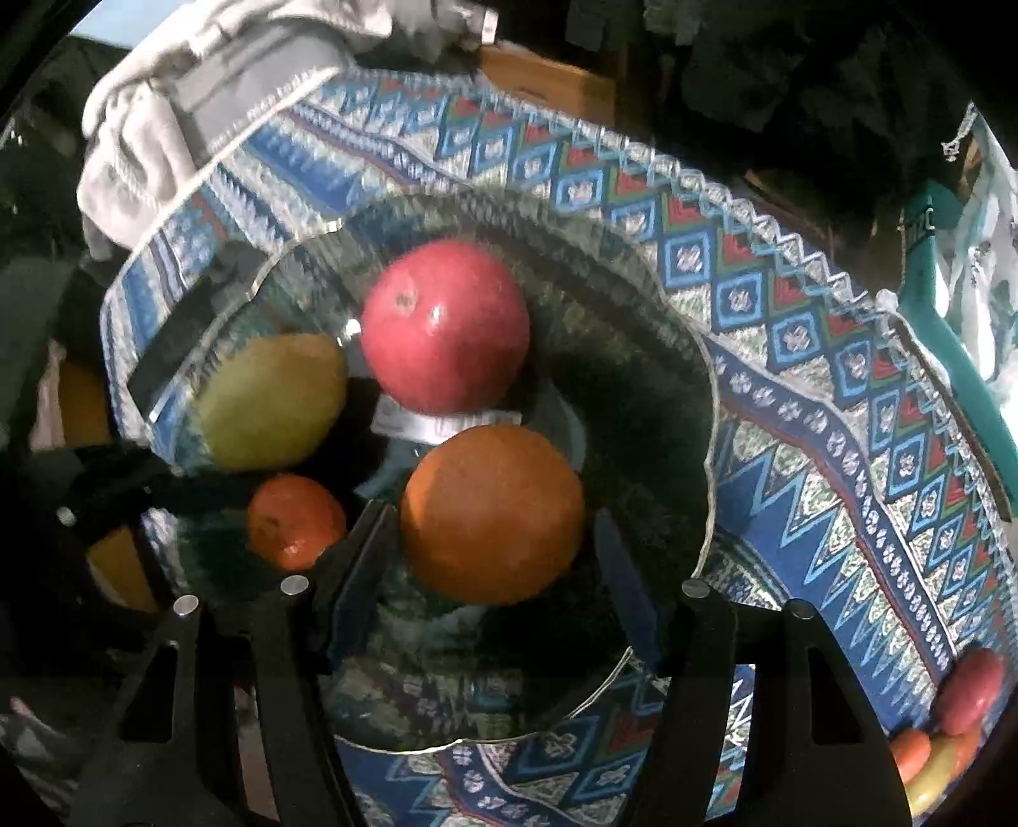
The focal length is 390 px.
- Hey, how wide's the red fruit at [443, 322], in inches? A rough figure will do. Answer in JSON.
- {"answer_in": 3}
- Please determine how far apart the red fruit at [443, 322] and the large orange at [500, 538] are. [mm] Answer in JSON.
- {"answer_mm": 81}
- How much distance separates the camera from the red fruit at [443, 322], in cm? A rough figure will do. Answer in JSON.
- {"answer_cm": 14}
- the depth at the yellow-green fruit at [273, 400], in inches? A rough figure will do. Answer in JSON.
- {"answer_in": 6}
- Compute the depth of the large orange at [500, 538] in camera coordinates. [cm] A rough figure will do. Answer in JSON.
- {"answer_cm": 9}
